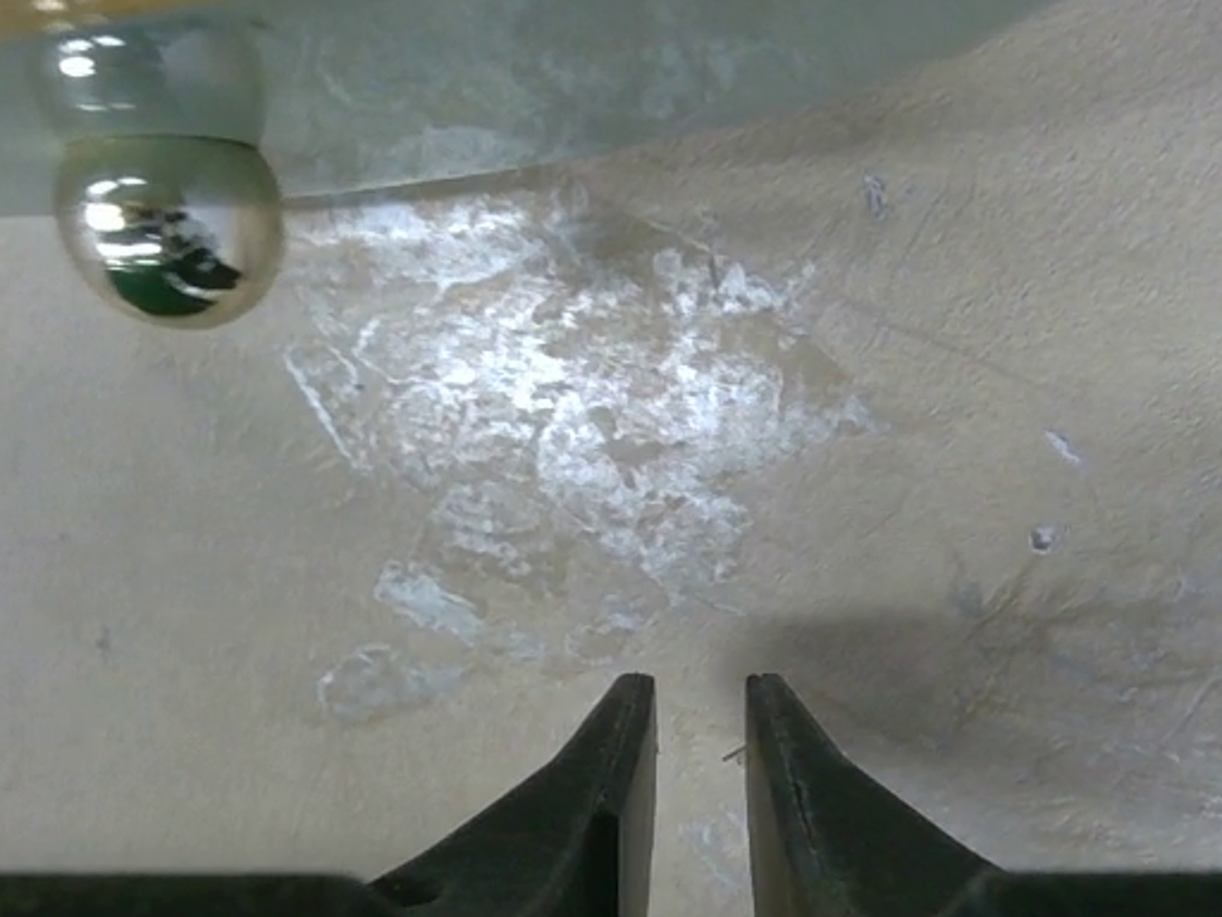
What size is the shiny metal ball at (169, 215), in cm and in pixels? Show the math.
Physical size ≈ 1.9 cm
Endpoints: (169, 137), (169, 325)
Apparent size = 325 - 137 = 188 px
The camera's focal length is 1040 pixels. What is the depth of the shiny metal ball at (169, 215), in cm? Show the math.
Distance from the camera = focal length · physical size / apparent size = 1040 · 1.9 / 188 = 10.5 cm
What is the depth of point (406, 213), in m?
0.166
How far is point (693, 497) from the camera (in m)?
0.163
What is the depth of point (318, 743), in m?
0.198
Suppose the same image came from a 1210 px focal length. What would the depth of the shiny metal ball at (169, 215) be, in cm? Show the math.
Distance from the camera = focal length · physical size / apparent size = 1210 · 1.9 / 188 = 12.2 cm
